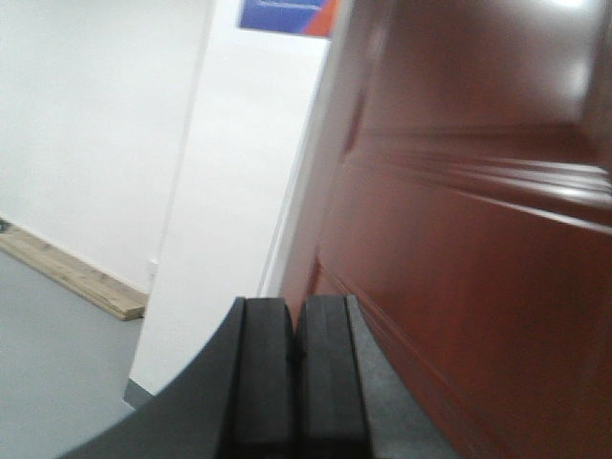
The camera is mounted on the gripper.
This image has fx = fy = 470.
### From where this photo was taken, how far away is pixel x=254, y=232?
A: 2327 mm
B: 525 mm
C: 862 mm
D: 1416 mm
D

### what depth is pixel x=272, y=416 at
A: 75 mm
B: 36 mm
A

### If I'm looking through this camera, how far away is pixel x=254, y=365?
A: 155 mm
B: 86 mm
B

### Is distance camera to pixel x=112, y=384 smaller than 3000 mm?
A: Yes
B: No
A

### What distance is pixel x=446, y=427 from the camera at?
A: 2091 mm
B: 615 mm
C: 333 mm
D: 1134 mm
C

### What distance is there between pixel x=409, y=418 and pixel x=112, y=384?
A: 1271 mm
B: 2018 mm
B

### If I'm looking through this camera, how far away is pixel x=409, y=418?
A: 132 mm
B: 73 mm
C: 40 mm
B

